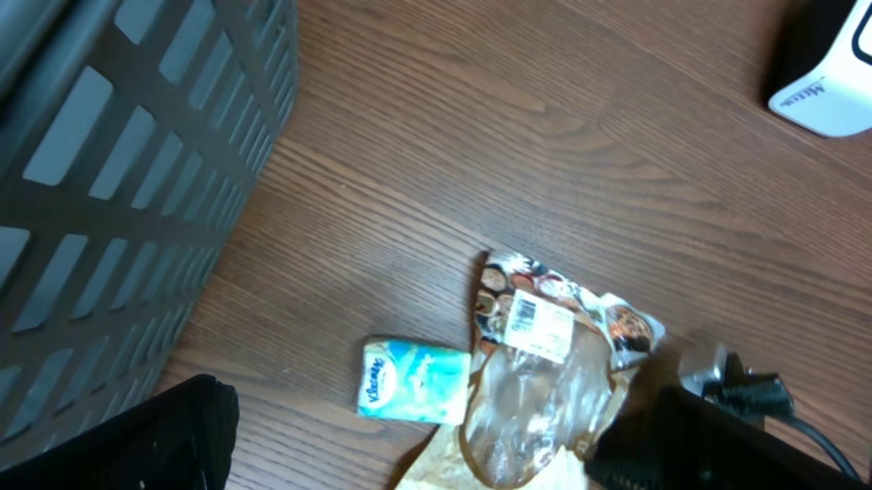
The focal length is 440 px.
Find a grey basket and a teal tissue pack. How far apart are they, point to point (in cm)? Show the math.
Grey basket: pixel (168, 76), depth ≈ 12.9 cm
Teal tissue pack: pixel (416, 373), depth ≈ 30.8 cm
Gap across the image ≈ 15.3 cm
Depth gap = 30.8 − 12.9 = 17.9 cm
Total distance = √(gap across the image² + depth gap²) = √(15.3² + 17.9²) = 23.5 cm
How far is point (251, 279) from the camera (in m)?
0.320
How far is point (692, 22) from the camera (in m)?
0.398
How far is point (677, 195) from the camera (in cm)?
38.3
